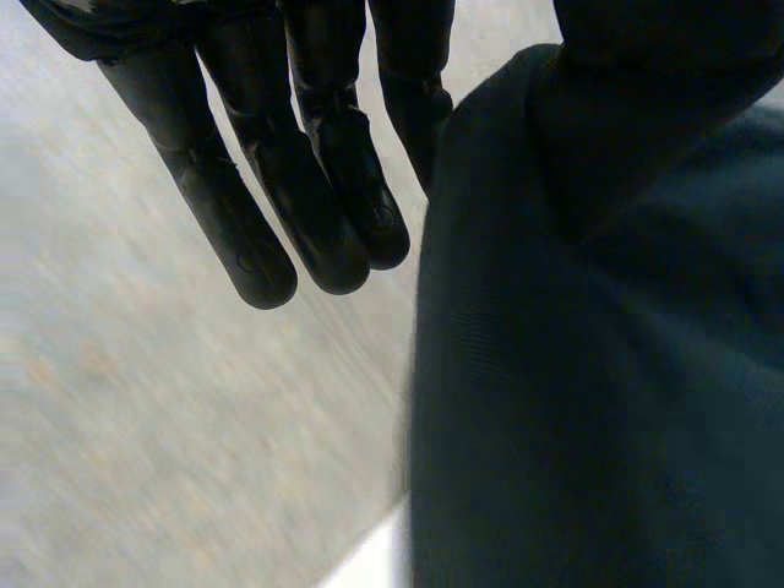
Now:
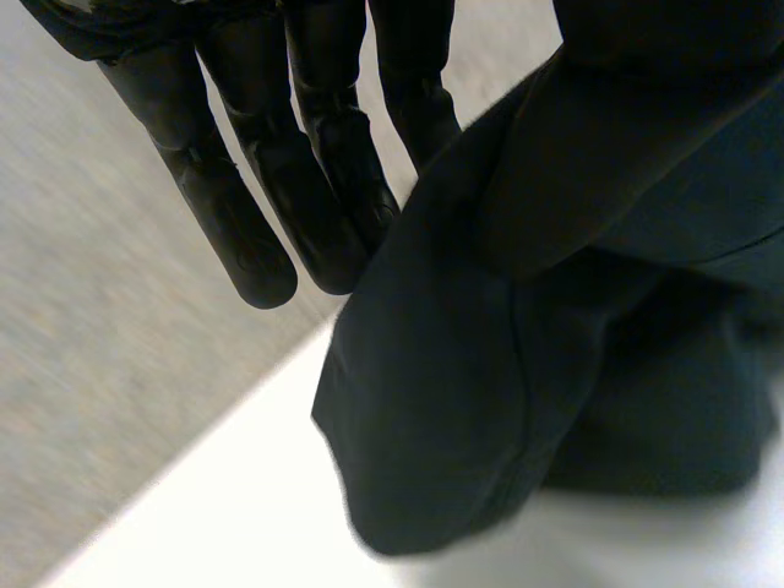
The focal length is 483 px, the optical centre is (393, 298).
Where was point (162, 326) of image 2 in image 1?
[310, 469]
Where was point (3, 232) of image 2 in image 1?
[198, 396]
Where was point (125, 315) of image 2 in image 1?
[282, 460]
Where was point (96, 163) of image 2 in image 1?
[266, 335]
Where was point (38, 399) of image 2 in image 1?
[213, 535]
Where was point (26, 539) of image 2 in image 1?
out of view
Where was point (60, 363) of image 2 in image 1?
[231, 503]
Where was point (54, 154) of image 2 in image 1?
[237, 331]
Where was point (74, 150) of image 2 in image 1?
[251, 326]
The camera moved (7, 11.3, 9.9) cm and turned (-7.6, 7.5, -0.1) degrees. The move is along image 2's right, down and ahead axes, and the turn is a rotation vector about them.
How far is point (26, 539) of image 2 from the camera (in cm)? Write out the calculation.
Match in image 1: out of view, so can't triangulate
Depth ≈ 51.0 cm
